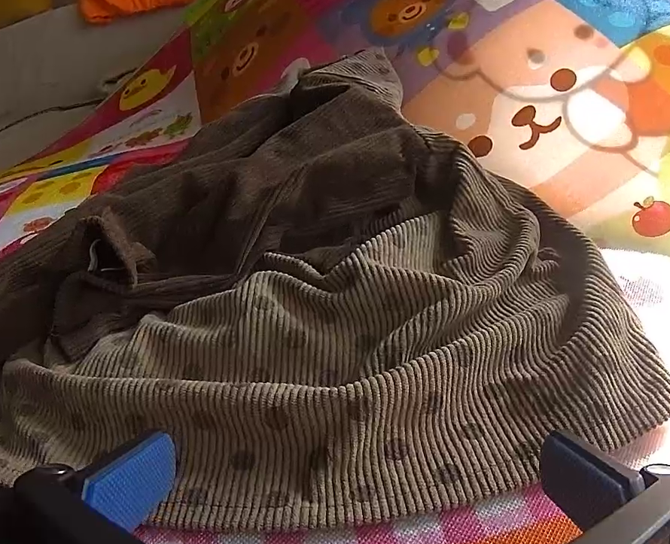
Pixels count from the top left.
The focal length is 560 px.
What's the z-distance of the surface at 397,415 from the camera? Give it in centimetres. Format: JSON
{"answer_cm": 21.6}
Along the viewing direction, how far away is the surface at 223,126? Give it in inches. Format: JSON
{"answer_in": 17.1}
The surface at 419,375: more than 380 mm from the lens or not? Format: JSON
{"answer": false}
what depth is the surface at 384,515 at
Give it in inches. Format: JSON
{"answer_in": 7.5}
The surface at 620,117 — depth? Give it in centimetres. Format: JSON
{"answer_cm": 36.7}
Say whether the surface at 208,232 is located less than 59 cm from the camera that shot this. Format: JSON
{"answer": true}
